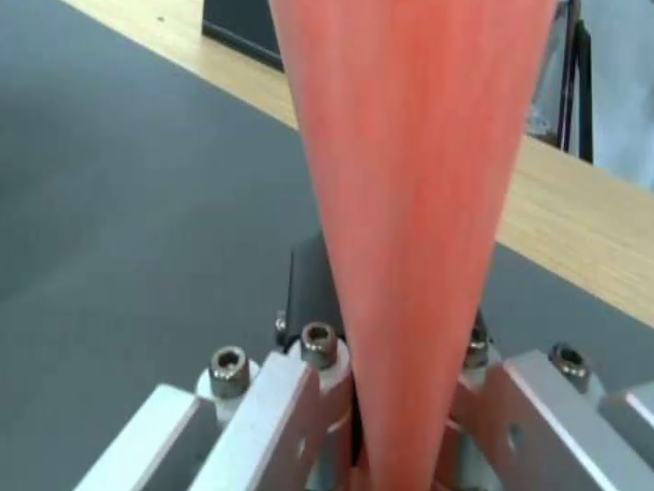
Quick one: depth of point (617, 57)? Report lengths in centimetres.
Its depth is about 196.7cm.

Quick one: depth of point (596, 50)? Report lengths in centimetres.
Its depth is about 200.4cm.

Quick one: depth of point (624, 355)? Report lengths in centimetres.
Its depth is about 18.6cm.

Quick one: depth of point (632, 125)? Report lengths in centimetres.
Its depth is about 200.2cm.

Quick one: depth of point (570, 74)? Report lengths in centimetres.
Its depth is about 201.8cm.

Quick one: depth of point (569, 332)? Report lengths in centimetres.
Its depth is about 18.9cm.

